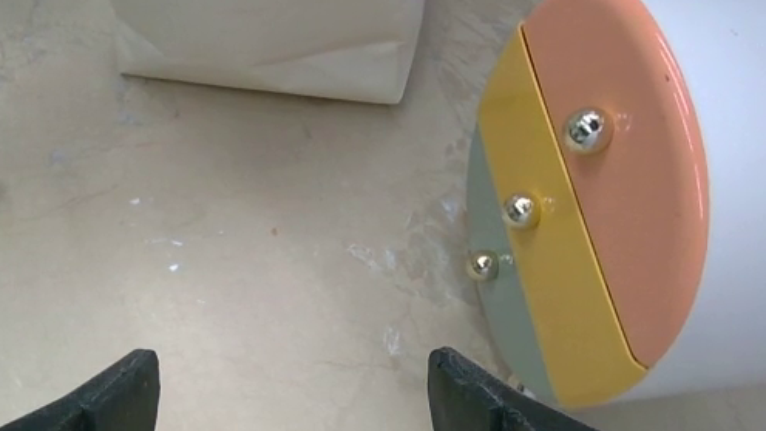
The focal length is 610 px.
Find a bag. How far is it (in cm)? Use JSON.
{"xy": [295, 5], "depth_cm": 45.1}
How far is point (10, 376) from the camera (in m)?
0.448
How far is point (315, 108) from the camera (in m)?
0.554
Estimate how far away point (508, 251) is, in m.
0.405
